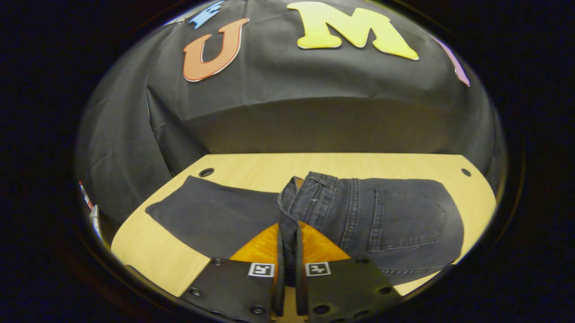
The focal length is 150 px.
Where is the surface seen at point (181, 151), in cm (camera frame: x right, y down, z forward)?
(-41.5, -5.7, 44.6)

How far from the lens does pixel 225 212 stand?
225 millimetres

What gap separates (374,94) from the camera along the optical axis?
0.305 m

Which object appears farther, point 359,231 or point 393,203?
point 393,203

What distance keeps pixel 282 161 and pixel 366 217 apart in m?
0.296

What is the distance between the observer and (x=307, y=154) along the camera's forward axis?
450 millimetres

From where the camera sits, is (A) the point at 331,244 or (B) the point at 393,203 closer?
(A) the point at 331,244

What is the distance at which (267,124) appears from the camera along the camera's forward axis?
0.427 meters

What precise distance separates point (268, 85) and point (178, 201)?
41.9 cm

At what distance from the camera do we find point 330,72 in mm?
297

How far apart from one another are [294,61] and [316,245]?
442 mm

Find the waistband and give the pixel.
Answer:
[289,202]

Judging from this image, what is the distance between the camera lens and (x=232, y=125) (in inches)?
17.18

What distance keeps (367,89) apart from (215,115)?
1.543 ft

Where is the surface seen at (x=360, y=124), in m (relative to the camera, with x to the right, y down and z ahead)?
(0.215, -0.139, 0.381)

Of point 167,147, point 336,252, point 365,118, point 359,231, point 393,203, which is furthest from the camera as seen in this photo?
point 167,147

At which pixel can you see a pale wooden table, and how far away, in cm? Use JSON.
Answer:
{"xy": [251, 168], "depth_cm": 39.9}

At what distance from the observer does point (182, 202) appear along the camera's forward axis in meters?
0.243

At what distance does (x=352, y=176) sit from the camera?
0.307 meters
